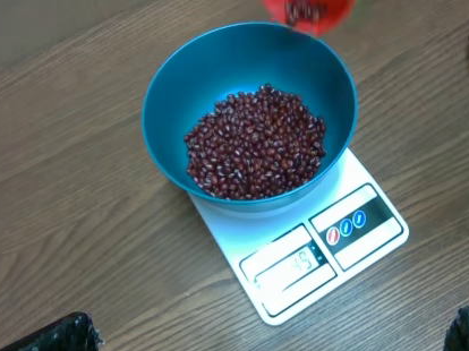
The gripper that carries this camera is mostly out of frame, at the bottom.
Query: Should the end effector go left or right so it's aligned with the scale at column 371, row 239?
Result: right
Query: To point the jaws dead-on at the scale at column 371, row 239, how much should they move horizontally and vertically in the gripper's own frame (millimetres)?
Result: 85mm right, 99mm down
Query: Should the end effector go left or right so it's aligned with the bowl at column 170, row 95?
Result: left
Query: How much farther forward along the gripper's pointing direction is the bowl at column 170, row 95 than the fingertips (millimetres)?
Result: around 252mm
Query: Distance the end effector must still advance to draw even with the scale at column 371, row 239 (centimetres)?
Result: around 20.9cm
